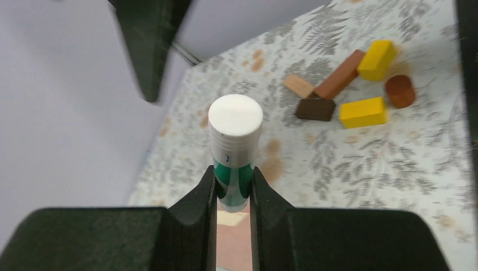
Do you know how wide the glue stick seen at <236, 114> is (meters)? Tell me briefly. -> For the glue stick seen at <236, 114>, the width is 0.018 meters.
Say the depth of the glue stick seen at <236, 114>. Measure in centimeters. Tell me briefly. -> The distance from the camera to the glue stick seen at <236, 114> is 8.7 centimeters.
